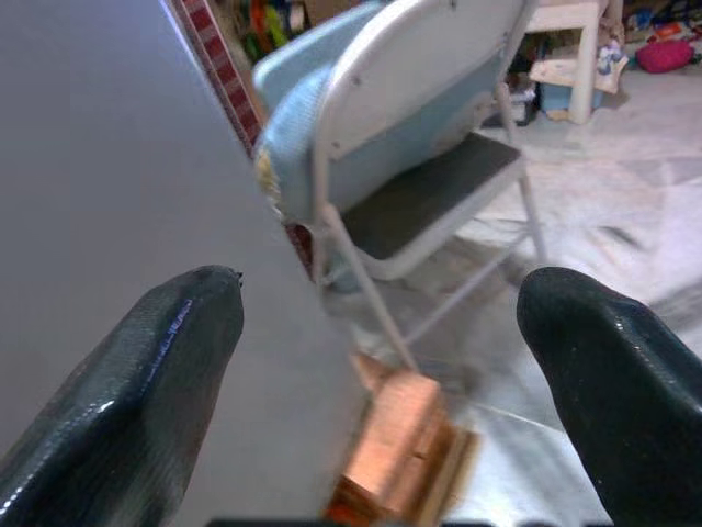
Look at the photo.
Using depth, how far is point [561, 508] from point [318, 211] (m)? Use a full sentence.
From point [561, 508] to point [318, 211] it is 0.628 m.
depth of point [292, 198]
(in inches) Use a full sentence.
The distance between the lens and point [292, 198] is 25.0 in.
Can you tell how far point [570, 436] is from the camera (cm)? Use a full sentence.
Measured from the camera, point [570, 436] is 8.3 cm away.
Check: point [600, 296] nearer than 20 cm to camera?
Yes
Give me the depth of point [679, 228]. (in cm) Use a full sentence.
The camera is separated from point [679, 228] by 107.0 cm.
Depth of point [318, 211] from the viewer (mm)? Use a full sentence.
The camera sees point [318, 211] at a depth of 671 mm.
